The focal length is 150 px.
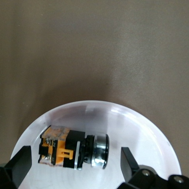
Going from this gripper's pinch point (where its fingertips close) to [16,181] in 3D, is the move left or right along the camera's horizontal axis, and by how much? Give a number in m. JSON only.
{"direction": "left", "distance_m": 0.042}

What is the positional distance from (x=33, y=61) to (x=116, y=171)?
0.16 metres

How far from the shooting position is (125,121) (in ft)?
0.54

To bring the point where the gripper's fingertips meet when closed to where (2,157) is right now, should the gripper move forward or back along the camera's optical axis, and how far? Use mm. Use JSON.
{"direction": "forward", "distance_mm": 20}

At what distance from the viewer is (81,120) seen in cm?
16.6

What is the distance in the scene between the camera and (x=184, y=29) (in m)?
0.16

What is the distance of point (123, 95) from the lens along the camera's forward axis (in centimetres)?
17.3

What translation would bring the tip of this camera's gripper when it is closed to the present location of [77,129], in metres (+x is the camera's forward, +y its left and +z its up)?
(0.005, 0.001, 0.021)

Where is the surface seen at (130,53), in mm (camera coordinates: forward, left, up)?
(167, -38, 45)

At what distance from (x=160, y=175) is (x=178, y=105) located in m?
0.08

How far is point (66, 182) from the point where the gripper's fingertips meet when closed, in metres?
0.05

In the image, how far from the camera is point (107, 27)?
6.48 inches

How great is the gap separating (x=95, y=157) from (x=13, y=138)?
4.12 inches

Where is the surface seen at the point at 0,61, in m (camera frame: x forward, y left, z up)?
(0.170, 0.108, 0.038)

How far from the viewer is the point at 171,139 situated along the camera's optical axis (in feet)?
0.58

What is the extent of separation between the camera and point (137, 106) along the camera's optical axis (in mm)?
174

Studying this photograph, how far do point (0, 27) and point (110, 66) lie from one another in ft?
0.43

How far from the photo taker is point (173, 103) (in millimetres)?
172

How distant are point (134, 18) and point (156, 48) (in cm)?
4.0

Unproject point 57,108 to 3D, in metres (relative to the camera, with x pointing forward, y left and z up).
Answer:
(0.159, 0.039, -0.015)

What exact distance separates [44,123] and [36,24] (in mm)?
110

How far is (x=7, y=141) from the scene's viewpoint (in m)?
0.18
